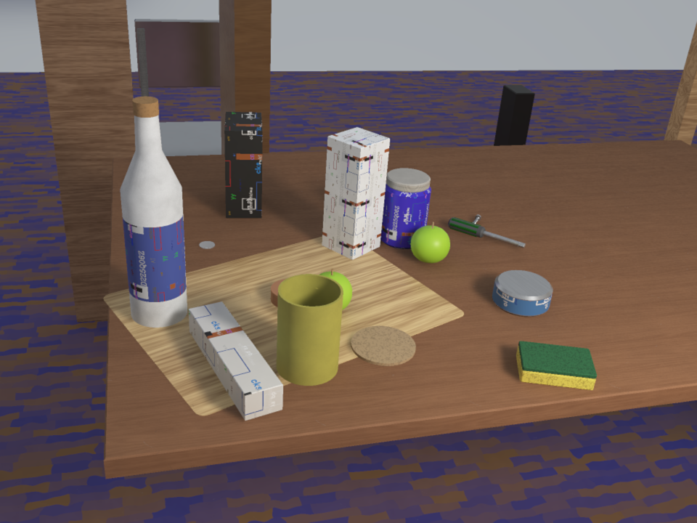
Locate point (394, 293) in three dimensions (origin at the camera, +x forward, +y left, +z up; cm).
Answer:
(113.3, -6.9, -4.7)

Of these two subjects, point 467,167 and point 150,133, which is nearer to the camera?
point 150,133

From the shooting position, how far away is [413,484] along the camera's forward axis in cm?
196.6

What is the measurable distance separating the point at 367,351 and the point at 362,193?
28.5 centimetres

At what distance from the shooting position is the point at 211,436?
837 mm

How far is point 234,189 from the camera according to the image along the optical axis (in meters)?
1.296

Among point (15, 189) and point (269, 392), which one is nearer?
point (269, 392)

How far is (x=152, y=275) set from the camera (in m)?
0.975

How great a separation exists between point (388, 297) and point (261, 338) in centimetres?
21.4

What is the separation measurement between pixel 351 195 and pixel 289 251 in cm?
14.5

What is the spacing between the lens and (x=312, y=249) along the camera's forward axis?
4.061ft

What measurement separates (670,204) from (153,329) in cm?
105.0

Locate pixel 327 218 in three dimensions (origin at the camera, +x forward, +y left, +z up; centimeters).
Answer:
(122.0, 3.4, 7.0)

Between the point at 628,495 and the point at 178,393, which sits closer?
the point at 178,393

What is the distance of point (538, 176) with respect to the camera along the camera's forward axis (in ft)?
5.226

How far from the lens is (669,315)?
1.127m

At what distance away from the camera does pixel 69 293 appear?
8.744ft

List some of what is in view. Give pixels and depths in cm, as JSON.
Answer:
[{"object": "mug", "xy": [308, 329], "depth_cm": 88.5}, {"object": "jar", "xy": [404, 206], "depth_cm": 121.6}]
